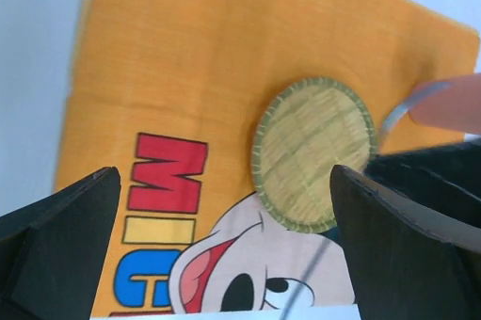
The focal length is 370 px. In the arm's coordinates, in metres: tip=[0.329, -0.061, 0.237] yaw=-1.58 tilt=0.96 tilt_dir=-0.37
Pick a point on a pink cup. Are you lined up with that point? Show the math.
Pink cup: pixel (466, 97)
Spot straight below the gripper: (122, 149)
Error right in the picture ≈ 0.385 m
Error up in the picture ≈ 0.055 m
Picture right, in the arm's axes = (cos(yaw), sin(yaw)) = (cos(-1.58), sin(-1.58)) = (-0.009, -1.000)
Picture up, in the arm's axes = (-sin(yaw), cos(yaw)) = (1.000, -0.009)
Move = error right * picture right + error up * picture up = 0.385 * (-0.009, -1.000) + 0.055 * (1.000, -0.009) = (0.052, -0.385) m
Goal = tip + move = (0.329, -0.061) + (0.052, -0.385) = (0.381, -0.446) m
Length of the move = sqrt(0.052^2 + (-0.385)^2) = 0.388 m
Lined up (within 0.02 m)? 0.388 >= 0.02, so no
